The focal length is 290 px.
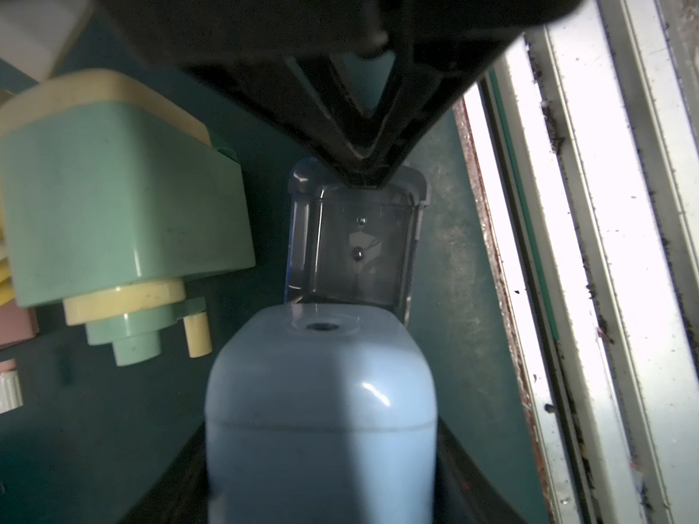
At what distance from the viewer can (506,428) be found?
0.443ft

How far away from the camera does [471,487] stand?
71 mm

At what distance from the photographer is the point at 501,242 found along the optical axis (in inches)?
5.61

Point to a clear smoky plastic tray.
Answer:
(353, 255)

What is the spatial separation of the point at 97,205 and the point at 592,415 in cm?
19.7

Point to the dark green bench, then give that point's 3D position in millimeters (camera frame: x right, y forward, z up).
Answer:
(456, 318), at (48, 137, -23)

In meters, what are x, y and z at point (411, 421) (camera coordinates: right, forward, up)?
(0.014, 0.068, -0.033)

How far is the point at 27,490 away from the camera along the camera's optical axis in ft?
0.555

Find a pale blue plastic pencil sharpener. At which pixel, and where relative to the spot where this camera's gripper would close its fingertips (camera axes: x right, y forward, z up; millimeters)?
[320, 398], offset (1, -32, 20)

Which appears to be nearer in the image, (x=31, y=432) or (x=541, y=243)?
(x=541, y=243)

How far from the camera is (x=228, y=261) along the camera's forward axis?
11.8 centimetres

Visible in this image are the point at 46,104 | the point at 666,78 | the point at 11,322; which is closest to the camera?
the point at 46,104

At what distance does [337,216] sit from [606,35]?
0.442 feet

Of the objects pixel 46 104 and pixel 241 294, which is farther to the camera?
pixel 241 294

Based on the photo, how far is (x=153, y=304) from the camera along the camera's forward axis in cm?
8.1

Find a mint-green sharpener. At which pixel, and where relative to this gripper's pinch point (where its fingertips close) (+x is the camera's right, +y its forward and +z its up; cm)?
(115, 195), offset (-5.8, -1.9, 6.5)

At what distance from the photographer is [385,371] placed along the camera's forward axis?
0.068 m

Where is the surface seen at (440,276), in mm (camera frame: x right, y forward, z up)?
(41, 138, -6)

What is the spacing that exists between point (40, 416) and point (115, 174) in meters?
0.190

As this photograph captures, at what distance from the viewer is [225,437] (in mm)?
66

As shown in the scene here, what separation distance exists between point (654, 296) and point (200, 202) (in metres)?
0.183
